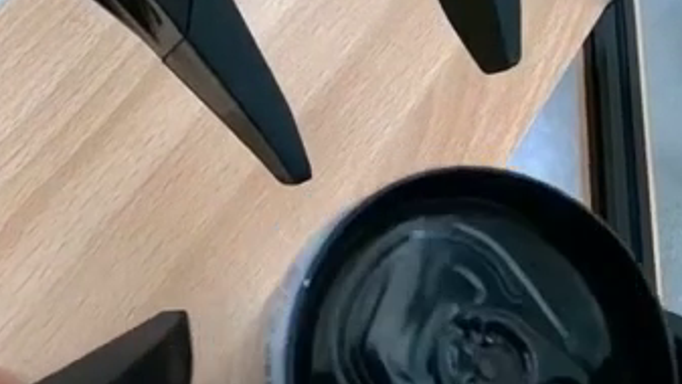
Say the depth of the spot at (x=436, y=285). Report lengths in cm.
Approximately 10 cm.
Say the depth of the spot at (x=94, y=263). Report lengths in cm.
Approximately 23 cm.
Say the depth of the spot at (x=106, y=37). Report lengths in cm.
Approximately 25 cm.
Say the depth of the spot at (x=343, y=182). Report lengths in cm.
Approximately 26 cm.
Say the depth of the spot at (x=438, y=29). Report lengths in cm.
Approximately 29 cm.
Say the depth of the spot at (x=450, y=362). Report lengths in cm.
Approximately 9 cm.
